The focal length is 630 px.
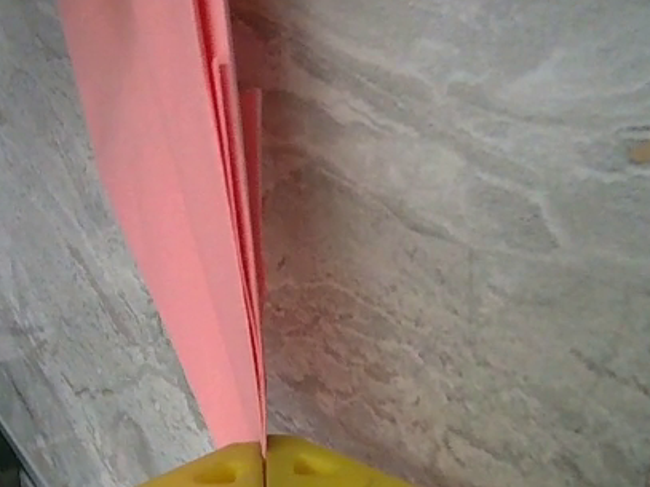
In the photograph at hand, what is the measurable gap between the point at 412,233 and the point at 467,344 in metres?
0.017

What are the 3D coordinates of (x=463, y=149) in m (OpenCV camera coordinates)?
(0.018, -0.012, 0.084)

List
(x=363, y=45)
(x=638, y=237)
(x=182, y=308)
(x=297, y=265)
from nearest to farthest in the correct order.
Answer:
(x=638, y=237) < (x=363, y=45) < (x=297, y=265) < (x=182, y=308)

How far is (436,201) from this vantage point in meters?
0.089

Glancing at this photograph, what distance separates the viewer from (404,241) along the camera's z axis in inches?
3.71

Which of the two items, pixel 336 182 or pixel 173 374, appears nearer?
pixel 336 182

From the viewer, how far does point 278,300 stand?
0.120m

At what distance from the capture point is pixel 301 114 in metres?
0.104

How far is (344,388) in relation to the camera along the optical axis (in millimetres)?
112

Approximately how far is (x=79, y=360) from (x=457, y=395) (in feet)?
0.517

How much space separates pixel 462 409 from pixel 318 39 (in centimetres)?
6.0

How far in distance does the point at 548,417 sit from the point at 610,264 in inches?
0.89

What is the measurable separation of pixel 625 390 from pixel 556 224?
0.067ft

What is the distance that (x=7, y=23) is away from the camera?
194mm

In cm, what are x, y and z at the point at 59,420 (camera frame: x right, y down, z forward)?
(-10.7, 7.2, 24.3)

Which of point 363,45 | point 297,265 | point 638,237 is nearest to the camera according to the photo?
point 638,237

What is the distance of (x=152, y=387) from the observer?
0.170 metres

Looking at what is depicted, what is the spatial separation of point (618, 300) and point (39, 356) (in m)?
0.231

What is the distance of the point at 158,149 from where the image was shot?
135mm

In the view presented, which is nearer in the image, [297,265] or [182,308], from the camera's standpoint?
[297,265]

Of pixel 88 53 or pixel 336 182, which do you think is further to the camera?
pixel 88 53

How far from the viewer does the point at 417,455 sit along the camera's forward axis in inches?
4.02

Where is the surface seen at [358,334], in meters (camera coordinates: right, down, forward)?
(0.005, 0.015, 0.106)
